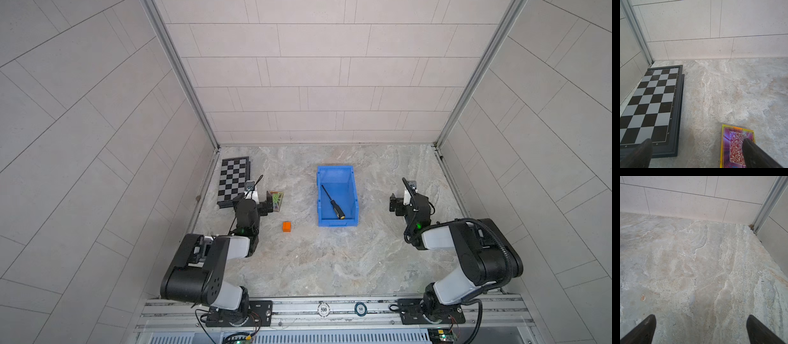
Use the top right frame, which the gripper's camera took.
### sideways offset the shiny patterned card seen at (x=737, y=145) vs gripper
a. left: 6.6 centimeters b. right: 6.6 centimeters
b

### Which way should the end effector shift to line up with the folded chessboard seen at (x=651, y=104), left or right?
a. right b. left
b

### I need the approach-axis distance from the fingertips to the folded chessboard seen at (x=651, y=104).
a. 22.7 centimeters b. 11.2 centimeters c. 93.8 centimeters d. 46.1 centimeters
b

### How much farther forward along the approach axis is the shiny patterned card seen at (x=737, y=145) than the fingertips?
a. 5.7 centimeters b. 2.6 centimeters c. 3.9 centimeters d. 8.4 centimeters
c

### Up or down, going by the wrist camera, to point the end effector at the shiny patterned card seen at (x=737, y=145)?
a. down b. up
a

